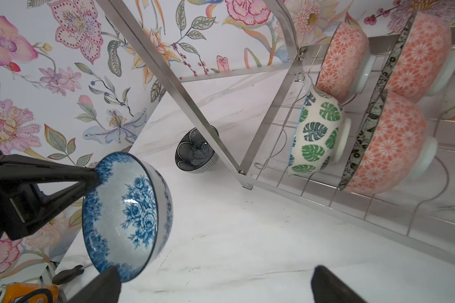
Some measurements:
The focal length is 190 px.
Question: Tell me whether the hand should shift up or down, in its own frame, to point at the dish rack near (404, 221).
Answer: down

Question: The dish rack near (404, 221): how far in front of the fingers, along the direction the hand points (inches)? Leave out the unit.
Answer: 5.1

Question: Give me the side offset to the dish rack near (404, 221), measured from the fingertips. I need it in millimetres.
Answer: 237 right

